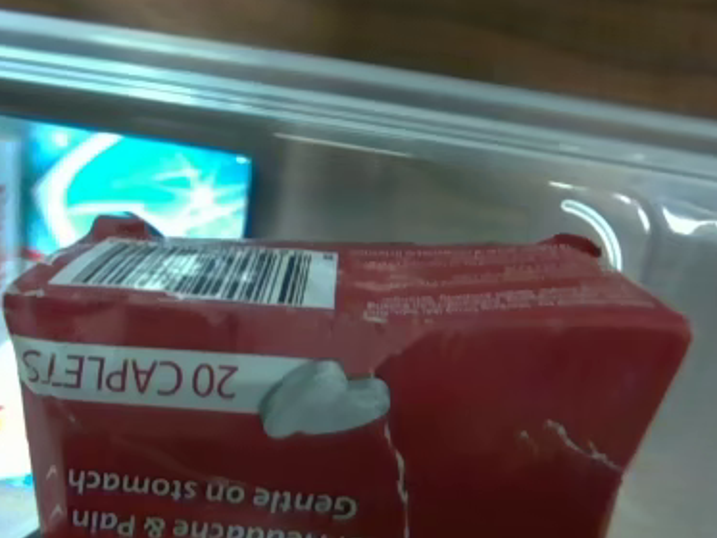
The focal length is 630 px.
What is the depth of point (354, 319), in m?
0.060
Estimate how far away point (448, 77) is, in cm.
17.4
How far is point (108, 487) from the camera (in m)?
0.066
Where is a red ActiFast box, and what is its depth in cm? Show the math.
Location: (337, 419)
Edge pixels: (31, 448), (635, 448)
Apparent span = 635 - 31 = 604 px
True span ≈ 6.3 cm
Distance from the camera = focal length * true span / apparent span = 630 * 6.3 / 604 = 6.6 cm
